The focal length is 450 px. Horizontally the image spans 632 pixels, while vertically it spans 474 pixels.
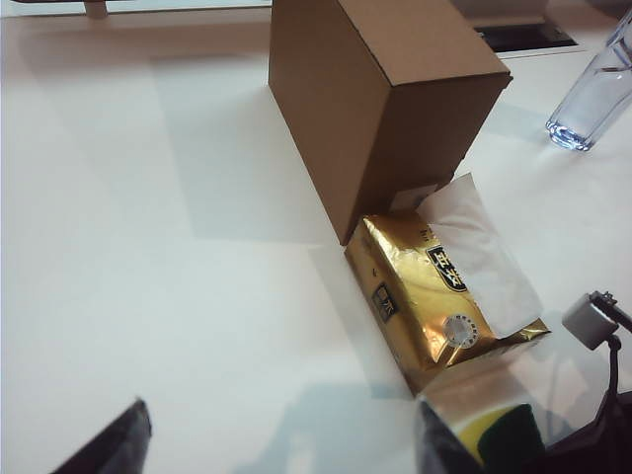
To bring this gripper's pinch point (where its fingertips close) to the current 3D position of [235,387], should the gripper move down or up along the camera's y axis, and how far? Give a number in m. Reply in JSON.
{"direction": "down", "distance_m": 0.069}

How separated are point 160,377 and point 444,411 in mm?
208

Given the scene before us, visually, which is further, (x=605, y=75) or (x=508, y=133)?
(x=508, y=133)

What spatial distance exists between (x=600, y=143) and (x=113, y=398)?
607 millimetres

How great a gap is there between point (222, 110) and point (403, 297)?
0.295 m

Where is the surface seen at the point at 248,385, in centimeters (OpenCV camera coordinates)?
(-5.5, 10.6, 32.3)

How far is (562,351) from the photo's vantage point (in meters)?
0.384

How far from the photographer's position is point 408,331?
323mm

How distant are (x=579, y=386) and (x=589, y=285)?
0.360 ft

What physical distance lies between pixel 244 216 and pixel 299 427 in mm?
188

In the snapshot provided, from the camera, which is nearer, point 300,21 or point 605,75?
point 300,21

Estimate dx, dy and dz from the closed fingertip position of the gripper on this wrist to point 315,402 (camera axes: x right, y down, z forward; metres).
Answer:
(0.003, 0.080, 0.229)

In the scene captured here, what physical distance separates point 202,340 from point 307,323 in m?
0.081

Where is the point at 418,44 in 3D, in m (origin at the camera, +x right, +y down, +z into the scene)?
(0.062, -0.127, 0.296)

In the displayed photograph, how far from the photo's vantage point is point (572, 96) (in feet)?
1.744

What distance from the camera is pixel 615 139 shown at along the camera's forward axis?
585 millimetres

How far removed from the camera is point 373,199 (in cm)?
36.1

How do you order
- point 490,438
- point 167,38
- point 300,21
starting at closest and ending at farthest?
point 490,438 < point 300,21 < point 167,38

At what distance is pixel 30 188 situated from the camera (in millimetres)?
387

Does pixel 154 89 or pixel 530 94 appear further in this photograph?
pixel 530 94

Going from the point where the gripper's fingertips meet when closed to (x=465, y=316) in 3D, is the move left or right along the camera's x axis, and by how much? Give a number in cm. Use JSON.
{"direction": "right", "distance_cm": 10.7}

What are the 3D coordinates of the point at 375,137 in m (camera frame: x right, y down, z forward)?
(0.035, -0.068, 0.302)

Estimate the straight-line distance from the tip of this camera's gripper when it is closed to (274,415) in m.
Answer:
0.236

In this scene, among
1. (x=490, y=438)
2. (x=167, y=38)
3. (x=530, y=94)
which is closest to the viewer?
(x=490, y=438)

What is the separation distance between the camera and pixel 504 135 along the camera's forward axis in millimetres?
548

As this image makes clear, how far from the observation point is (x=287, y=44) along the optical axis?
42.8 cm

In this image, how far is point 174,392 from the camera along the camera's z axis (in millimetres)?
311
